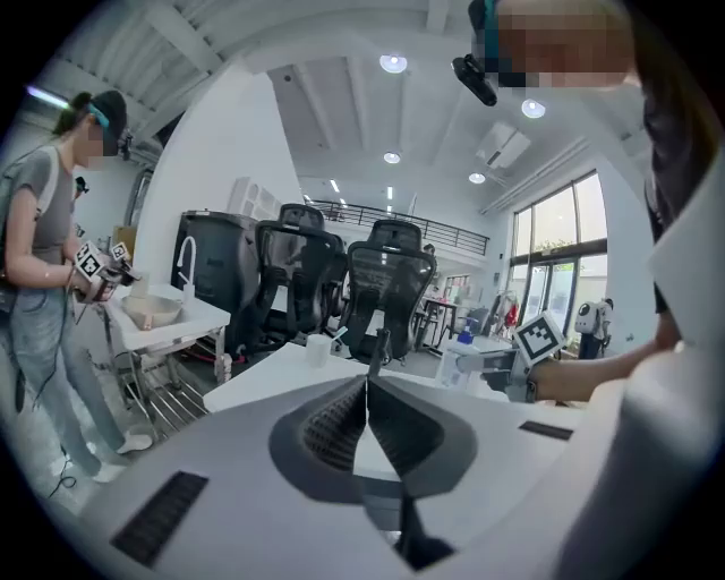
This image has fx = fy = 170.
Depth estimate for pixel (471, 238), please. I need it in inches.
roughly 221.3 inches
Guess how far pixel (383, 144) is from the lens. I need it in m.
roughly 4.859 meters
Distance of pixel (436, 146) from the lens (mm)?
roughly 4195 millimeters
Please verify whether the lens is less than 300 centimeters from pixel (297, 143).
no
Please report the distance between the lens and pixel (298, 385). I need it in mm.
roughly 431 millimeters
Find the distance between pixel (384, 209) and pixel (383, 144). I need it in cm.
roughly 232.8 centimeters
